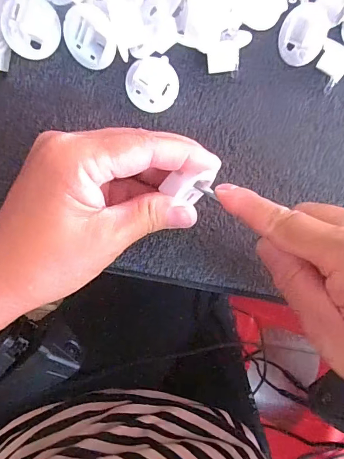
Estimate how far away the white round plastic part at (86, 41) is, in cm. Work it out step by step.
Opposite edges: (89, 4), (89, 69)
Physical size ~ 3.8 cm
Size in the image = 69 - 4 = 65 px
Focal length ~ 390 px
Distance from the camera = focal length * physical size / size in the image = 390 * 3.8 / 65 = 22.8 cm
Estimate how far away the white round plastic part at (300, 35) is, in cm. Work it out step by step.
Opposite edges: (303, 2), (303, 66)
Physical size ~ 4.1 cm
Size in the image = 66 - 2 = 64 px
Distance from the camera = focal length * physical size / size in the image = 390 * 4.1 / 64 = 25.0 cm
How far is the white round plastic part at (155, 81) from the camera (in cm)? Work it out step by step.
Opposite edges: (152, 56), (152, 113)
Physical size ~ 3.6 cm
Size in the image = 113 - 56 = 57 px
Distance from the camera = focal length * physical size / size in the image = 390 * 3.6 / 57 = 24.6 cm
